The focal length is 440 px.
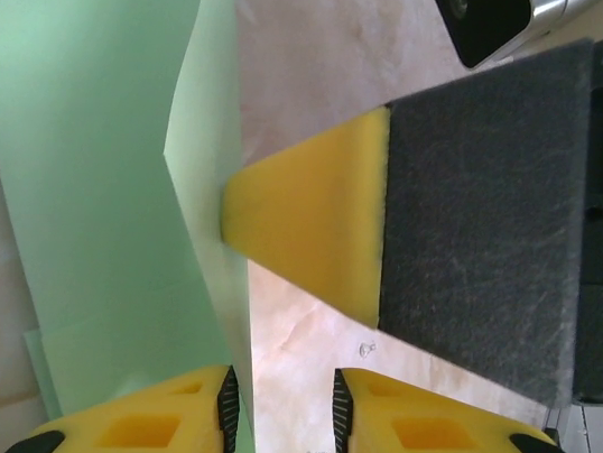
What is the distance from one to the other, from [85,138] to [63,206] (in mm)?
18

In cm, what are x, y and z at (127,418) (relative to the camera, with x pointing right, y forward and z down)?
(-2.8, 6.9, 3.1)

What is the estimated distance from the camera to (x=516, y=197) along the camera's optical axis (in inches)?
2.60

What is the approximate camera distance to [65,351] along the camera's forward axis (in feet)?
0.32

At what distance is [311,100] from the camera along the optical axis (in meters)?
0.18

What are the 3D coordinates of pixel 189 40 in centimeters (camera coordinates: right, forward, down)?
(-3.4, 13.2, -5.6)

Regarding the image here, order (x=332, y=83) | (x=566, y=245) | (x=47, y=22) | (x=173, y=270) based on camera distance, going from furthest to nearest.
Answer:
(x=332, y=83), (x=173, y=270), (x=47, y=22), (x=566, y=245)

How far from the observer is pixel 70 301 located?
3.84 inches

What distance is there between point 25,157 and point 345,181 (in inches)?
2.81

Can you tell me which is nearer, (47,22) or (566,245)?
(566,245)

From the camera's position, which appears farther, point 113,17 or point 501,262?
point 113,17

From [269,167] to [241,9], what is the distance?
99mm

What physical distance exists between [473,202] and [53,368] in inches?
3.59

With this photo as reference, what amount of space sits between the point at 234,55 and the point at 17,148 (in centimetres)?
8.0

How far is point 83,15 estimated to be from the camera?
0.11 meters

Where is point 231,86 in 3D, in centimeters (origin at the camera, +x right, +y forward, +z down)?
(-2.3, 14.7, -4.7)

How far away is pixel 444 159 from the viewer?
0.07 meters

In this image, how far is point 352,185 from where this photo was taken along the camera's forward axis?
2.79 inches

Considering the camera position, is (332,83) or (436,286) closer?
(436,286)

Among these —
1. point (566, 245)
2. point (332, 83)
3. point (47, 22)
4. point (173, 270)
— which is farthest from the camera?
point (332, 83)

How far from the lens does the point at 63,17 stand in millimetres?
102

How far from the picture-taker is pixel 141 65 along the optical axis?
0.384 ft
